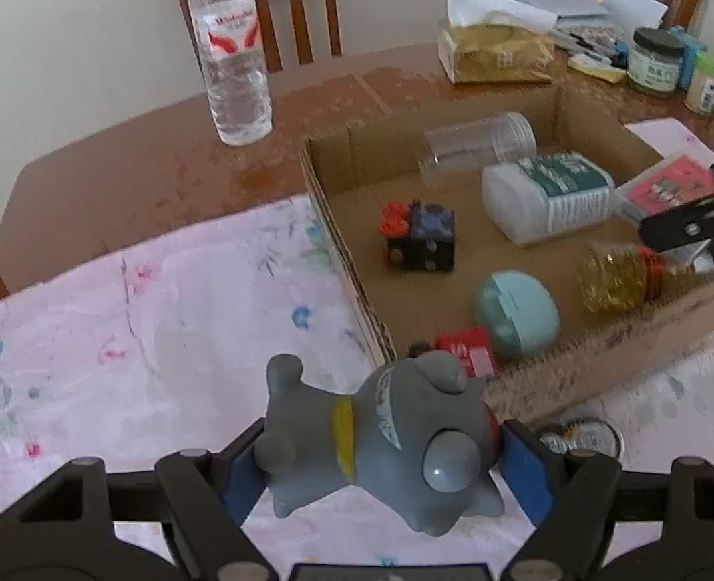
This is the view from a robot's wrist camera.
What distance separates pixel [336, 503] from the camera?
0.251 m.
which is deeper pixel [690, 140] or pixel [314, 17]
Pixel [314, 17].
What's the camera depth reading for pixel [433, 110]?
0.380 m.
